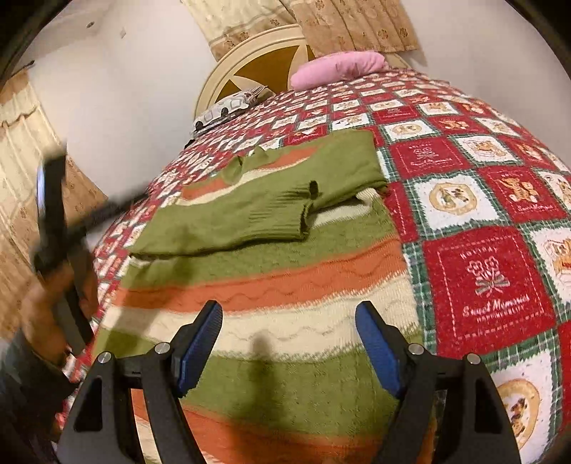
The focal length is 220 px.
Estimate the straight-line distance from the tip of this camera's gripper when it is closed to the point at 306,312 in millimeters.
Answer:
16

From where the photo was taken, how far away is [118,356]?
180mm

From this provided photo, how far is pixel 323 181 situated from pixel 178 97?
6.980ft

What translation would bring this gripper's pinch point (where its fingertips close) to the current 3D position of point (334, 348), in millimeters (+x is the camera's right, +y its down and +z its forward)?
(25, 21, -18)

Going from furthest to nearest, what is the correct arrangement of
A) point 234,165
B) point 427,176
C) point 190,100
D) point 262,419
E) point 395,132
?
point 190,100
point 234,165
point 395,132
point 427,176
point 262,419

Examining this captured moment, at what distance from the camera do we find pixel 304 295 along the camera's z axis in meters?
0.148

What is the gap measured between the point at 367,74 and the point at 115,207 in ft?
3.960

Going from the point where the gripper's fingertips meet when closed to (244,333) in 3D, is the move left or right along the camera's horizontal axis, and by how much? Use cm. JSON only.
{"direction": "left", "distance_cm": 3.2}

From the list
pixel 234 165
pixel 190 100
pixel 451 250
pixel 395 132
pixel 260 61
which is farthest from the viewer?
pixel 190 100

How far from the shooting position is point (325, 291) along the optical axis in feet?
0.470

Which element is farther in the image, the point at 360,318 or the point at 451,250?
the point at 451,250

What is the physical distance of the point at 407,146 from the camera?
247 mm

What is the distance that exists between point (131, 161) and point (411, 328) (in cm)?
237.8

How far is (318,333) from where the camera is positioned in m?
0.123

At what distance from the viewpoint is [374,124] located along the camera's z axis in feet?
1.085

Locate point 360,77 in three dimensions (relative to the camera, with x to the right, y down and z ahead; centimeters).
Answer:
(37.5, -85.8, 82.8)

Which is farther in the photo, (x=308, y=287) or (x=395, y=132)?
(x=395, y=132)

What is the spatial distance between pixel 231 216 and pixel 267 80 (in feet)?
5.379

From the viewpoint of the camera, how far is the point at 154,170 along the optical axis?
6.227 feet

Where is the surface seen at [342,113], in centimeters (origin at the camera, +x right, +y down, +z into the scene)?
(13.7, -32.6, 45.8)

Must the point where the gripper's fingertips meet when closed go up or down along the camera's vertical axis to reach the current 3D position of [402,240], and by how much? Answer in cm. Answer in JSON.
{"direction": "up", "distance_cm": 4.0}

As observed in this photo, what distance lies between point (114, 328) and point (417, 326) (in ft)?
1.131

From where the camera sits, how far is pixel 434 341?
0.303 ft

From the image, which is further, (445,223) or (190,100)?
(190,100)

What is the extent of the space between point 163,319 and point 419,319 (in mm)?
219

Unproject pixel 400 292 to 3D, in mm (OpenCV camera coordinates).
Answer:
(66, 27, 113)

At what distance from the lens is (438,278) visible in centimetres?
11.8
